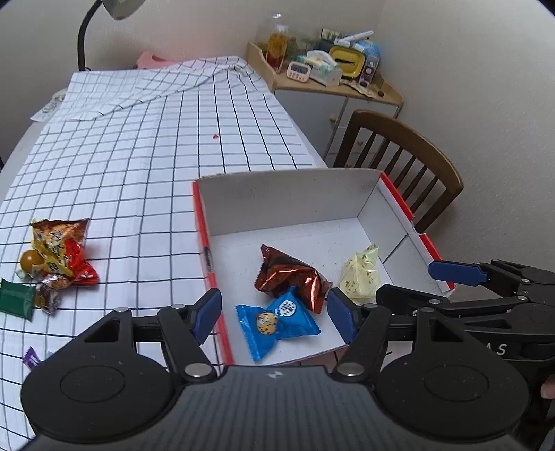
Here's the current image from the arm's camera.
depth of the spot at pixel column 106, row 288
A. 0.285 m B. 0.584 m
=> A.
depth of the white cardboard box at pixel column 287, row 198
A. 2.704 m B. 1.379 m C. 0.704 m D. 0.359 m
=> D.
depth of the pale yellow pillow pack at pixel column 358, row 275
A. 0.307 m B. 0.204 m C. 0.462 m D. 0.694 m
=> A.
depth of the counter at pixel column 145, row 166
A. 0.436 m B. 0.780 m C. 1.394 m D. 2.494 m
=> A.
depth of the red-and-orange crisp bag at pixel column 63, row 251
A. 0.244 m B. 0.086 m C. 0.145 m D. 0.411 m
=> A.
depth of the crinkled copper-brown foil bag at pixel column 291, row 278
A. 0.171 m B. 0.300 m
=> B.
